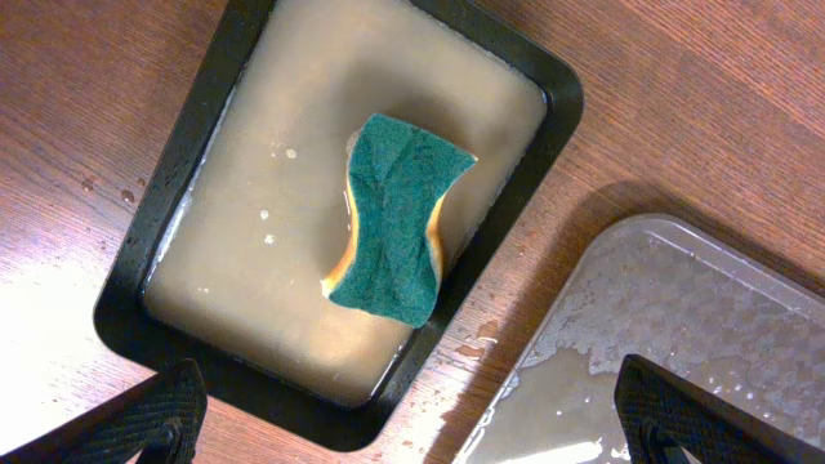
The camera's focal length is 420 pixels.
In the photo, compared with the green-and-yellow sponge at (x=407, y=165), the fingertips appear lower.
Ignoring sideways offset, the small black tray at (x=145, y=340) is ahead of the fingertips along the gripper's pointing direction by 14 cm.
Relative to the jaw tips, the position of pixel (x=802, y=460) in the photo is lower.
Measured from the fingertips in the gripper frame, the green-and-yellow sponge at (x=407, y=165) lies 0 cm left, 0 cm up and 16 cm forward.
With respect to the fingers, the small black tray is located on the left.
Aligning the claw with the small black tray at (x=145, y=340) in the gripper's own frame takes 17 cm left and 11 cm down.
